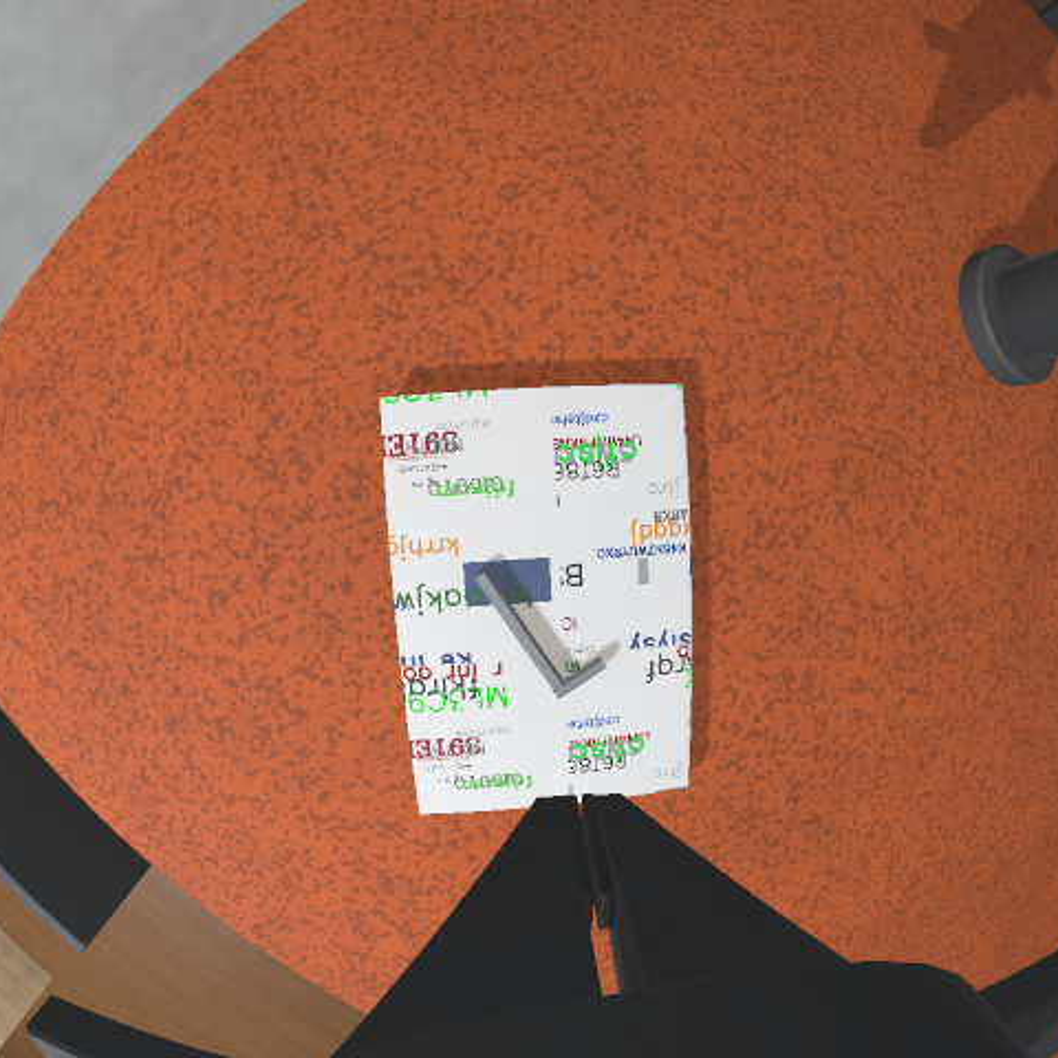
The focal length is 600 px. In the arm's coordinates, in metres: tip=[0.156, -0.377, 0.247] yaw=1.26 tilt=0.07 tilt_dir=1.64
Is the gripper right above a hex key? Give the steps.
Hex key: at (532, 644)
Where the gripper would land: (517, 609)
Gap right in the picture ~ 0.007 m
Gap up in the picture ~ -0.015 m
Picture right, in the arm's axes = (cos(yaw), sin(yaw)) = (cos(1.26), sin(1.26)) = (0.306, 0.952)
Picture up, in the arm's axes = (-sin(yaw), cos(yaw)) = (-0.952, 0.306)
Move = gap right * picture right + gap up * picture up = 0.007 * (0.306, 0.952) + (-0.015) * (-0.952, 0.306) = (0.016, 0.002) m
New position = tip + move = (0.156, -0.377) + (0.016, 0.002) = (0.172, -0.375) m
Distance to move = sqrt(0.016**2 + 0.002**2) = 0.016 m
Lined up (within 0.02 m)? 0.016 < 0.02, so yes
